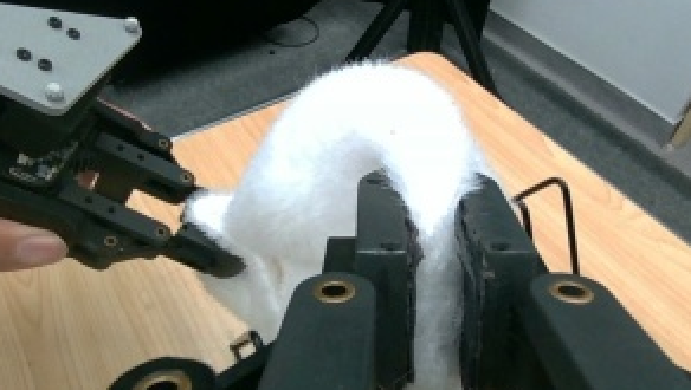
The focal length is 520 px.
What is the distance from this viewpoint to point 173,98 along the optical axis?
1.545 meters

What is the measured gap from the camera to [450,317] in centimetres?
9.1

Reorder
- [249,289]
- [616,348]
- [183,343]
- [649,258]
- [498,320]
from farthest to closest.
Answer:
[649,258], [183,343], [249,289], [498,320], [616,348]

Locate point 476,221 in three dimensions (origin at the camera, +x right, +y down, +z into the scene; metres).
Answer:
(0.023, 0.004, 0.088)

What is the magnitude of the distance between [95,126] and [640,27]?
143.0 cm

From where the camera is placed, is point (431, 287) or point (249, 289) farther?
point (249, 289)

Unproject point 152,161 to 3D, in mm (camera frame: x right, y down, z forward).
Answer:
(-96, -17, 263)

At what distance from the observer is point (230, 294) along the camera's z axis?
0.909ft

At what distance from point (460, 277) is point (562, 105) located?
5.176 feet

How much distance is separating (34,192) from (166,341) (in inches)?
7.33

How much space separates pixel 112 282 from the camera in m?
0.406

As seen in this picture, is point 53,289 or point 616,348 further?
point 53,289

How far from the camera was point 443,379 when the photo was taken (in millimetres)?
91

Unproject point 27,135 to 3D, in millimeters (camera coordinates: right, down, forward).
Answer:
(-122, -23, 205)

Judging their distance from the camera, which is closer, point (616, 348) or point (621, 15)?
point (616, 348)

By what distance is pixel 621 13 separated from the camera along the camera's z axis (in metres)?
1.316

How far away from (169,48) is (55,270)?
1240 millimetres

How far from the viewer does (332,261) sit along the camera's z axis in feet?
0.291

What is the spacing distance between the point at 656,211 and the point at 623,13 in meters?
0.537

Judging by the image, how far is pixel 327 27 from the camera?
1809mm

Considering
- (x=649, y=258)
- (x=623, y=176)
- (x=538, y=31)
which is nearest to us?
(x=649, y=258)

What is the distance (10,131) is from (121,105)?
1.428 metres

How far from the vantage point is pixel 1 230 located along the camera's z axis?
0.216m
